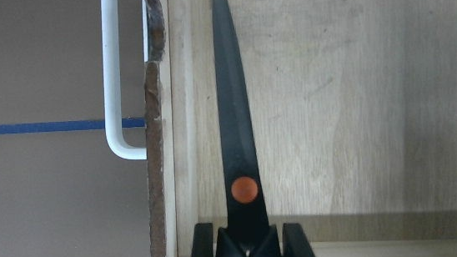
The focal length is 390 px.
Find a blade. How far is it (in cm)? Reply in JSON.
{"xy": [247, 216], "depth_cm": 14.7}
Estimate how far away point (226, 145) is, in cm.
15.5
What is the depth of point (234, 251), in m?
0.142
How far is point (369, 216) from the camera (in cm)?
28.7
